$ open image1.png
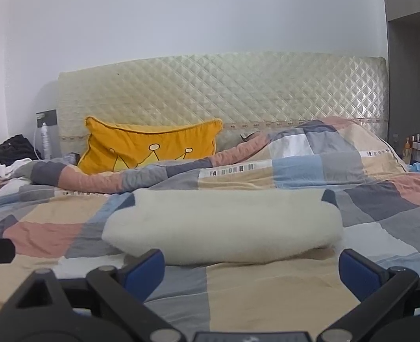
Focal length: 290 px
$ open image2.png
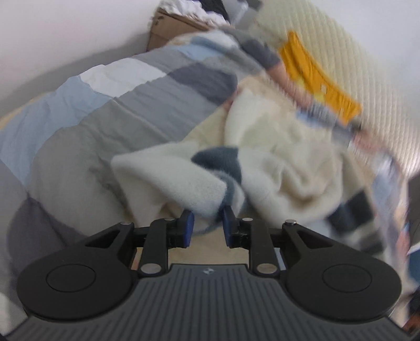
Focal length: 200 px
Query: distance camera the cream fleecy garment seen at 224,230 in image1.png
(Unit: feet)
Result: That's 1.7 ft.
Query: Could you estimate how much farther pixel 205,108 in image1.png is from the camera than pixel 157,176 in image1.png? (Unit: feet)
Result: Depth difference is 1.3 ft.
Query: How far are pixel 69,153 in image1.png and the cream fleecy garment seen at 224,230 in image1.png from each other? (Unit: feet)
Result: Somewhere around 4.0 ft.
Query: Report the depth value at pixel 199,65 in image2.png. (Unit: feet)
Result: The camera is 2.0 ft from pixel 199,65 in image2.png.
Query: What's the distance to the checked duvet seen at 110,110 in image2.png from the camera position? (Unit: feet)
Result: It's roughly 1.1 ft from the lens.
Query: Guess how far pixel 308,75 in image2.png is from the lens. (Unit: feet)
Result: Depth: 3.0 ft.
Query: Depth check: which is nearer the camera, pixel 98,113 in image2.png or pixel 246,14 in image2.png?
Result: Pixel 98,113 in image2.png is closer.
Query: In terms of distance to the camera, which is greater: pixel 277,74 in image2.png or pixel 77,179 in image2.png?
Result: That's pixel 277,74 in image2.png.
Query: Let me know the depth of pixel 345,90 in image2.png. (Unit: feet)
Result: Approximately 3.3 ft.
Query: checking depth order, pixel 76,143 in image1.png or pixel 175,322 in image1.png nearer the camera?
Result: Pixel 175,322 in image1.png.
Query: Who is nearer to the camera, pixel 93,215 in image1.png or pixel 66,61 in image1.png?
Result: Pixel 93,215 in image1.png is closer to the camera.
